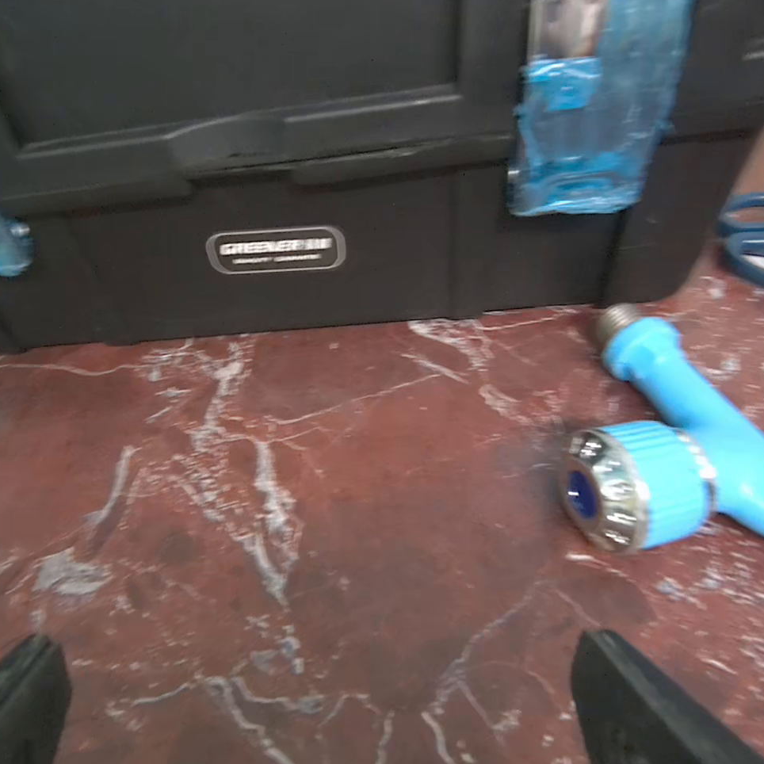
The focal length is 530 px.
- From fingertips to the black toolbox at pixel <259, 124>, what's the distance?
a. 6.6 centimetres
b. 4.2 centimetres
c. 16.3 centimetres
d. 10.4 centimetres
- c. 16.3 centimetres
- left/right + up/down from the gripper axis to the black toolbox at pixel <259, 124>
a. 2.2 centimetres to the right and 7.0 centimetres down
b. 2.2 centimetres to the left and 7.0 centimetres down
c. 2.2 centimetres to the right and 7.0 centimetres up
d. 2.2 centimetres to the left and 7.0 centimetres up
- d. 2.2 centimetres to the left and 7.0 centimetres up
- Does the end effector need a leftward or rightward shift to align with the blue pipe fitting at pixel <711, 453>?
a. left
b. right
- b. right
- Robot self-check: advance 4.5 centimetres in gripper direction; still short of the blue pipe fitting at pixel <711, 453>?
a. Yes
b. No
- a. Yes
